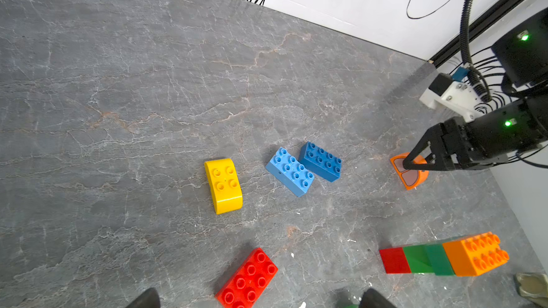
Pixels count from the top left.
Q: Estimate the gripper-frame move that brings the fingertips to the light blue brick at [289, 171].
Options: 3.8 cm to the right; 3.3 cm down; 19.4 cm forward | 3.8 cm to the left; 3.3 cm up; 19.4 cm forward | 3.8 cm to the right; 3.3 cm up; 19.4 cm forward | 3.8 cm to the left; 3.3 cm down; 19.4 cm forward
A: 3.8 cm to the right; 3.3 cm down; 19.4 cm forward
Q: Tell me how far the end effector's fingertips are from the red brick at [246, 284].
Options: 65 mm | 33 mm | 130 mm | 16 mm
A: 130 mm
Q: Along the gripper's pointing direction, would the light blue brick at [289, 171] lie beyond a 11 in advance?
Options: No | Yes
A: No
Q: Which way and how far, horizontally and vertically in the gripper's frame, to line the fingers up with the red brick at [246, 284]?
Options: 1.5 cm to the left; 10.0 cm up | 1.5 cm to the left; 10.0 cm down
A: 1.5 cm to the left; 10.0 cm down
